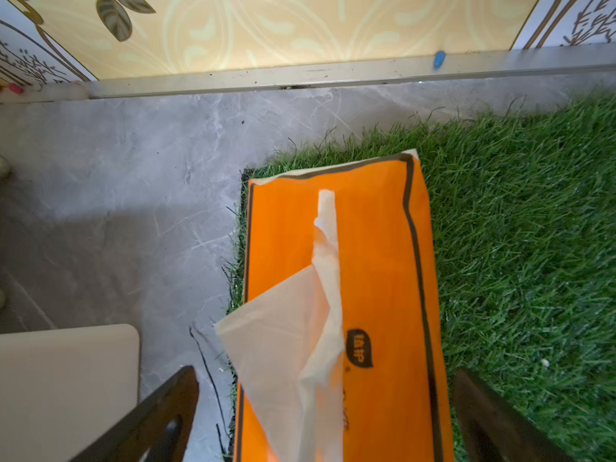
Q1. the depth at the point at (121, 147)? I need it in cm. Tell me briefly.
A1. 26.4 centimetres, roughly.

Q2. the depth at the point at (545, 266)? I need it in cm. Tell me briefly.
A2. 15.7 centimetres, roughly.

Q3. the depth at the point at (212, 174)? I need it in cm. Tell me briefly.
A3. 23.9 centimetres, roughly.

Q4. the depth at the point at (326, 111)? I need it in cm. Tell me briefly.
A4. 23.4 centimetres, roughly.

